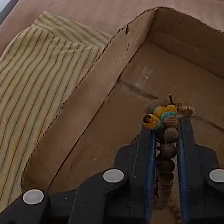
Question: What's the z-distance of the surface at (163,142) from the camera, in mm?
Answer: 118 millimetres

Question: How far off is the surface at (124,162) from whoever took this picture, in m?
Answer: 0.094 metres

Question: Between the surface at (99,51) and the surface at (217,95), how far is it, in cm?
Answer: 15.9 centimetres

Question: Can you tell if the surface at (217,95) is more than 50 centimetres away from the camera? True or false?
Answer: false

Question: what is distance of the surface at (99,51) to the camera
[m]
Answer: 0.324 metres

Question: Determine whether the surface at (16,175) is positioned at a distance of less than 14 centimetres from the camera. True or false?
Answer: false

